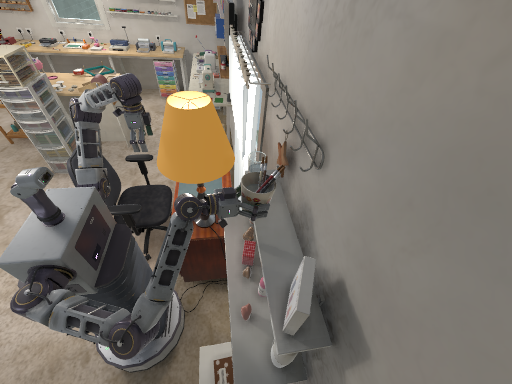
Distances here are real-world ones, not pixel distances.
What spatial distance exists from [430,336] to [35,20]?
644.6cm

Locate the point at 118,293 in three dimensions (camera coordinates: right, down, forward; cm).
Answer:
(-62.4, 46.1, 102.7)

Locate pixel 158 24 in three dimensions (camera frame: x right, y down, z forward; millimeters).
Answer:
(-1860, -3196, 4315)

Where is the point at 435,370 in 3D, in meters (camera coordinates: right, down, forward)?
(0.234, 0.233, 0.295)

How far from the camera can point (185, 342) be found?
182.5 centimetres

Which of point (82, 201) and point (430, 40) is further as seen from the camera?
point (82, 201)

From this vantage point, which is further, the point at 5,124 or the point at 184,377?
the point at 5,124

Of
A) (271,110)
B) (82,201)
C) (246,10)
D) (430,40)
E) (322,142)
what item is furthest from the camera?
(246,10)

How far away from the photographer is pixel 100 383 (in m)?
1.615

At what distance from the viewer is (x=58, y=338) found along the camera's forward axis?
5.836 feet

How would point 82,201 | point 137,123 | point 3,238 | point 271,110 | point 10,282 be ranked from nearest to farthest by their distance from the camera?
point 137,123, point 82,201, point 271,110, point 10,282, point 3,238

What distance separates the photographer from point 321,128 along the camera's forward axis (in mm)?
576

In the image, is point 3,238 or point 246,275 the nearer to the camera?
point 246,275

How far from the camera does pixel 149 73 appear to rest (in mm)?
4883

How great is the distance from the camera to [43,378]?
1611 mm

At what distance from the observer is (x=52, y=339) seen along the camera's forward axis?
1.771m

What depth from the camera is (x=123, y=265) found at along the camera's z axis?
0.998 m

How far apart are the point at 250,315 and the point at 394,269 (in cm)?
65.7

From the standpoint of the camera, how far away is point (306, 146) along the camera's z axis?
0.665m

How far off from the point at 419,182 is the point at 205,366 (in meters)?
1.309

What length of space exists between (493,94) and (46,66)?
6.623m

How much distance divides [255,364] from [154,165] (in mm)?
3095

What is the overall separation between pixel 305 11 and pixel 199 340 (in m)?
2.182
